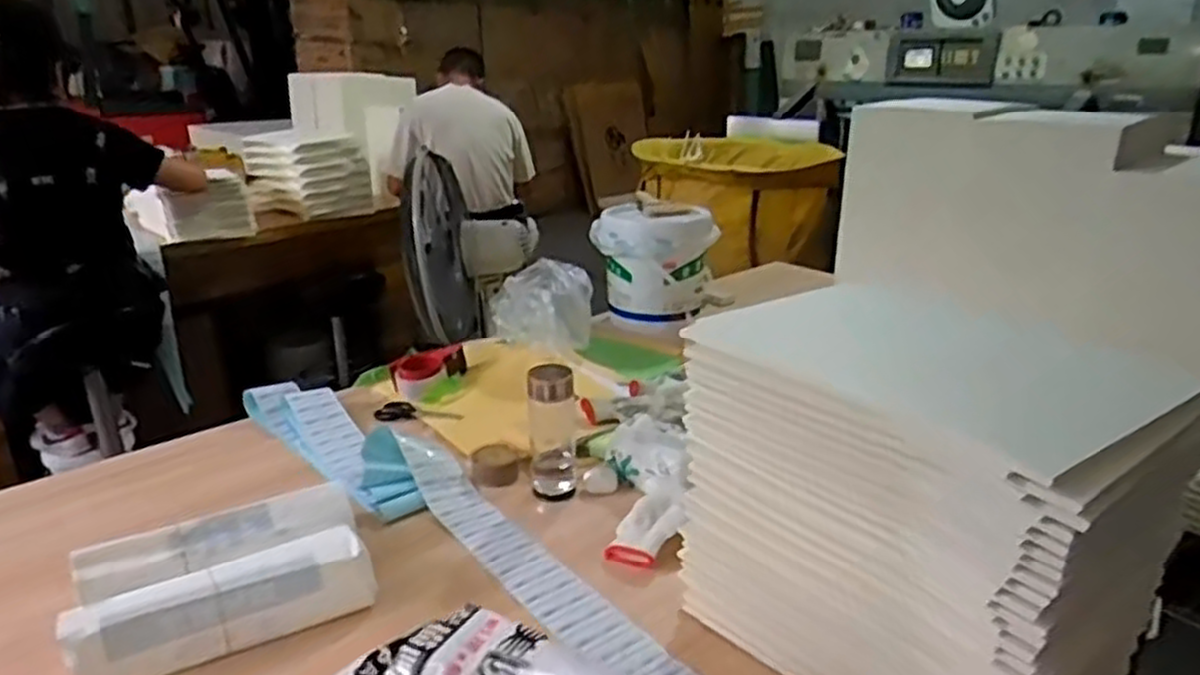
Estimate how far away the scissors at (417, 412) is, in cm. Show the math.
Edges: (374, 417), (461, 414)
Actual size across the line of sight ≈ 15.4 cm
Apparent size = √((461 - 374)² + (417 - 414)²) = 87 px
Focal length ≈ 790 px
Depth = focal length × actual size / apparent size = 790 × 15.4 / 87 = 139.8 cm
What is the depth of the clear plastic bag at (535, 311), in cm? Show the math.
Edges: (489, 306), (591, 306)
Actual size across the line of sight ≈ 20.1 cm
Apparent size = 591 - 489 = 102 px
Depth = focal length × actual size / apparent size = 790 × 20.1 / 102 = 155.7 cm
